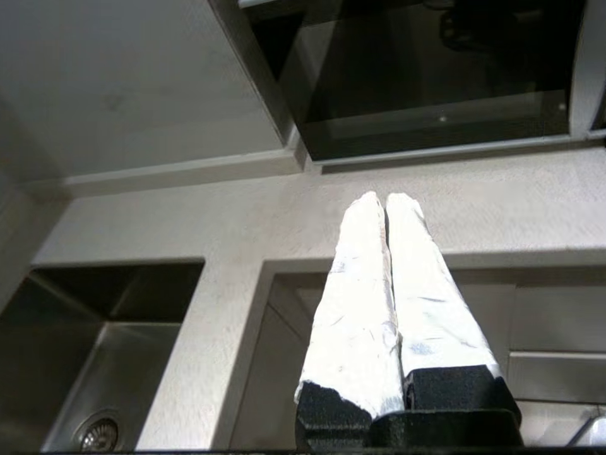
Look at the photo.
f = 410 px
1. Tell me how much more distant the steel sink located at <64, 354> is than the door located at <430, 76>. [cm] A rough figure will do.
42
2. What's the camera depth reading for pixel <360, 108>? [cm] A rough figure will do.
54
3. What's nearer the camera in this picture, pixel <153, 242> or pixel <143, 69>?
pixel <143, 69>
